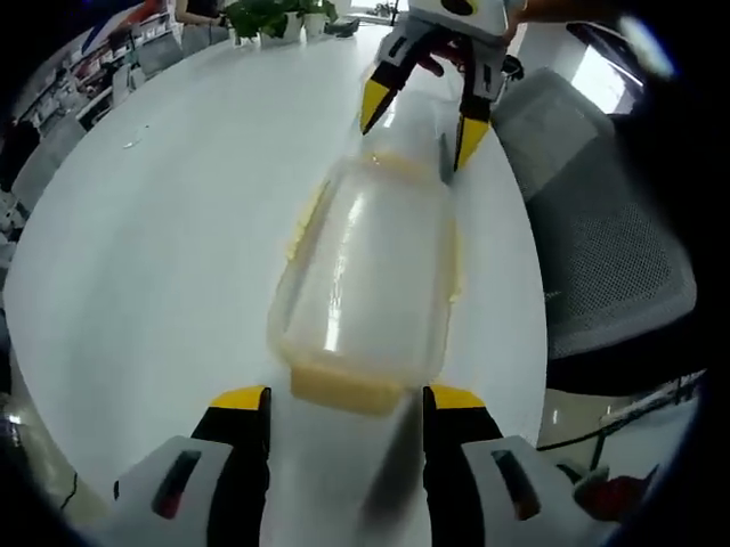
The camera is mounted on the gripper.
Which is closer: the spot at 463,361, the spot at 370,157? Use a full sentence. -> Of the spot at 463,361 and the spot at 370,157, the lower depth value goes to the spot at 463,361.
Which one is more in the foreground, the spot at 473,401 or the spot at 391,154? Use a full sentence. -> In the depth comparison of the spot at 473,401 and the spot at 391,154, the closer one is the spot at 473,401.
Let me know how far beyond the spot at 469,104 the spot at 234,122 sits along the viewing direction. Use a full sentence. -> Along the optical axis, the spot at 234,122 lies beyond the spot at 469,104 by 3.9 in.
